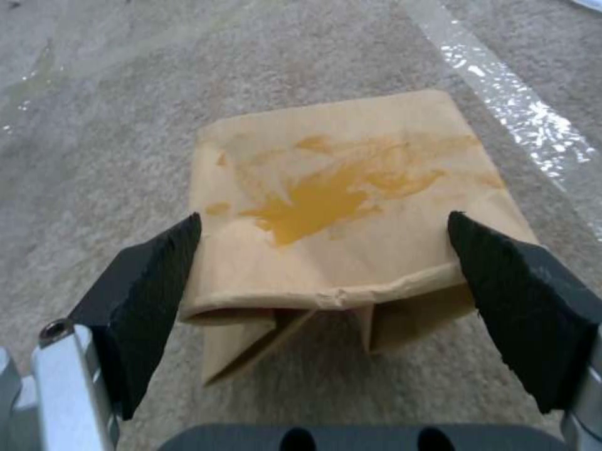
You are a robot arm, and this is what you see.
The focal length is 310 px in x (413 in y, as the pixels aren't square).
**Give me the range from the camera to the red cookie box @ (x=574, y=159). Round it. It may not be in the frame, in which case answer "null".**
null

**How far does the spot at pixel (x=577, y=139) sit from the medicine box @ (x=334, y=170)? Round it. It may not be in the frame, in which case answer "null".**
null

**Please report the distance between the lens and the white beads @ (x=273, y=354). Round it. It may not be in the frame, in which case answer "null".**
null

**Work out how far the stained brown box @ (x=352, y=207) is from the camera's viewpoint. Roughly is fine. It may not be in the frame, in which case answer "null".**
Roughly 121 mm from the viewpoint.

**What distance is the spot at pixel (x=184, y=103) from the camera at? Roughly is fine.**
It's roughly 336 mm from the lens.

